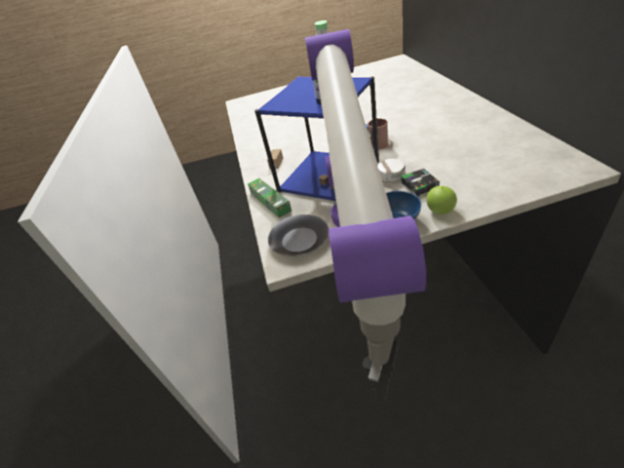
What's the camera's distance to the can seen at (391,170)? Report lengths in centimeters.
111.5 centimetres
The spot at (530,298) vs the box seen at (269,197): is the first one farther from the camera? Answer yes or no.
yes
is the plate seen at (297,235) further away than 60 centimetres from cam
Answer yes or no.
yes
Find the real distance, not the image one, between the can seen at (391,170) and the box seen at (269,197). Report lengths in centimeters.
37.5 centimetres
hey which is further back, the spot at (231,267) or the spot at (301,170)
the spot at (231,267)
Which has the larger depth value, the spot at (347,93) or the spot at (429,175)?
the spot at (429,175)
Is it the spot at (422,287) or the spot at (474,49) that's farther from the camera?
the spot at (474,49)
